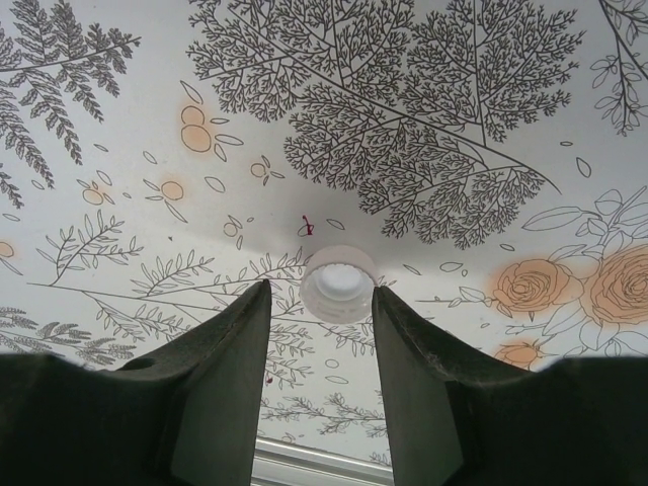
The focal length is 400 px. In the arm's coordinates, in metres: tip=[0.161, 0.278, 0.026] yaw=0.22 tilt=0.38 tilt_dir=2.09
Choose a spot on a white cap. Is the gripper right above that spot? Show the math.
White cap: at (338, 282)
Where the gripper would land: (325, 275)
Error right in the image ≈ 0.005 m
Error up in the image ≈ -0.003 m
Image right, in the arm's axes = (cos(yaw), sin(yaw)) = (cos(0.22), sin(0.22)) = (0.976, 0.218)
Image up, in the arm's axes = (-sin(yaw), cos(yaw)) = (-0.218, 0.976)
Move = error right * image right + error up * image up = 0.005 * (0.976, 0.218) + (-0.003) * (-0.218, 0.976) = (0.006, -0.002) m
Goal = tip + move = (0.161, 0.278) + (0.006, -0.002) = (0.167, 0.276) m
Length of the move = sqrt(0.006^2 + (-0.002)^2) = 0.006 m
Lined up (within 0.02 m)? 0.006 < 0.02, so yes
